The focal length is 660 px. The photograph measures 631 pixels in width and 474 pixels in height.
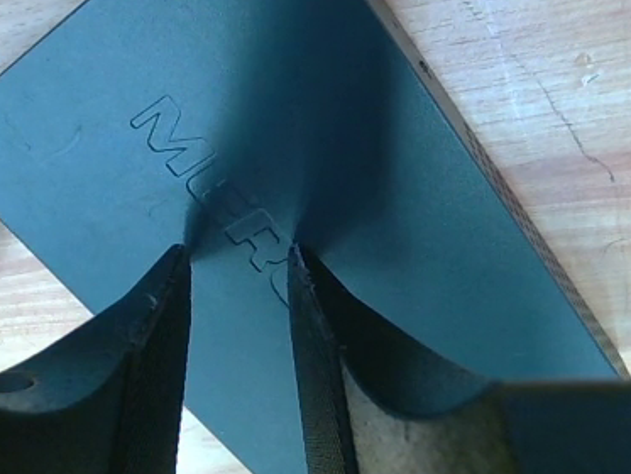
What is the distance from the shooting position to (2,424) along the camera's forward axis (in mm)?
42

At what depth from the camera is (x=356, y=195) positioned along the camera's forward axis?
0.14m

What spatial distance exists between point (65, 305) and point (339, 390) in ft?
0.47

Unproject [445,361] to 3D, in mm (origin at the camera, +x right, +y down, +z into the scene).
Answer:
(16, 16, 88)

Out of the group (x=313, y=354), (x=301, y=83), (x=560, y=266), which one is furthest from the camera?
(x=560, y=266)

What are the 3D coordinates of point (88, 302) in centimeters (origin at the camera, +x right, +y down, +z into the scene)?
(-5.7, 1.6, 16.2)

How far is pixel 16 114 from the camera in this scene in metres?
0.14

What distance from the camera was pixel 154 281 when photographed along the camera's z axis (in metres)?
0.12

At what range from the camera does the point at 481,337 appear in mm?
159

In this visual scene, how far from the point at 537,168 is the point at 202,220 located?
81 mm

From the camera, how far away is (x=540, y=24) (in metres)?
0.14

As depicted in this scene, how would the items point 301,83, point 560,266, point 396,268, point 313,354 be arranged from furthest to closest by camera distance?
point 560,266, point 396,268, point 301,83, point 313,354

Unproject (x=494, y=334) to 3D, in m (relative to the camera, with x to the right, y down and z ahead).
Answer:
(0.041, 0.022, 0.158)

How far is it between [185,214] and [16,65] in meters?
0.05

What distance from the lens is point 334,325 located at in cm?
9.8

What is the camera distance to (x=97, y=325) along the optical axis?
3.75 inches

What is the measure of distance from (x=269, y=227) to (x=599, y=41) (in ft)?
0.27

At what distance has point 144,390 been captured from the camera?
0.274 ft

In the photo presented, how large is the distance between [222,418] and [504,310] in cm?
7.9

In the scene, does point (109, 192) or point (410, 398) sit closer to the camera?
point (410, 398)

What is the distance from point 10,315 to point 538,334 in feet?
0.50

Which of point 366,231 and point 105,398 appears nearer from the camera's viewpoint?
point 105,398
